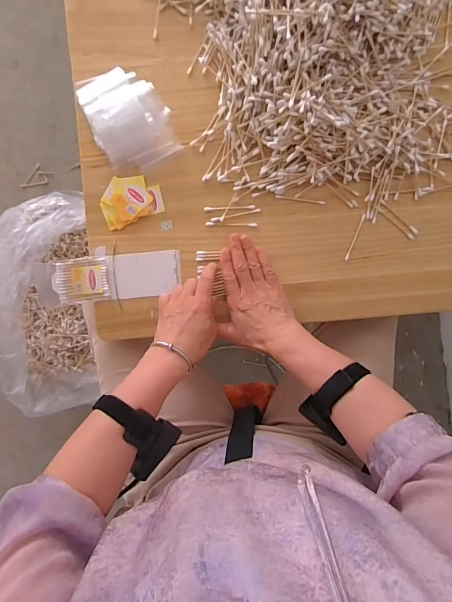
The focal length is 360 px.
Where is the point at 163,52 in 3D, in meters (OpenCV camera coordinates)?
(-0.086, -0.341, 0.499)

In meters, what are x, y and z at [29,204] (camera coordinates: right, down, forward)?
(-0.479, -0.235, 0.886)

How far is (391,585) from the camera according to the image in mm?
208

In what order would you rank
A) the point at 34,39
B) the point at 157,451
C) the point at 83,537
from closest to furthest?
the point at 83,537 < the point at 157,451 < the point at 34,39

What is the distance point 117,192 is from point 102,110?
10.1cm

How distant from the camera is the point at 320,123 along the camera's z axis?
45.5 cm

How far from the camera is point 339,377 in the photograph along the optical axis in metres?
0.390

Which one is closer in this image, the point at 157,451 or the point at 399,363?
the point at 157,451

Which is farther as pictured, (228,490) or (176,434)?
(176,434)

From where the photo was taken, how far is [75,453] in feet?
1.153

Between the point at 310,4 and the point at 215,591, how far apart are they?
22.69 inches

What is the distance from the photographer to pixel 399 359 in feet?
2.981

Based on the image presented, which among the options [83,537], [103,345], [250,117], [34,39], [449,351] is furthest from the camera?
[34,39]

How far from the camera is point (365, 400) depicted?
37.3cm

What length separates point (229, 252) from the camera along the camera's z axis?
49.0 centimetres

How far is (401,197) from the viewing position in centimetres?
48.8

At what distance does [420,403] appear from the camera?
2.894ft

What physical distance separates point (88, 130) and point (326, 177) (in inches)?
13.00

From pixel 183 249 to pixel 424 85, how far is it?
15.26 inches

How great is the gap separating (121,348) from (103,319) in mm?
53

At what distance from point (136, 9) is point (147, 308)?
406 millimetres

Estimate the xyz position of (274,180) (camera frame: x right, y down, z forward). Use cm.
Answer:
(6.6, -16.2, 49.0)

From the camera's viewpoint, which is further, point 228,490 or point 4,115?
point 4,115
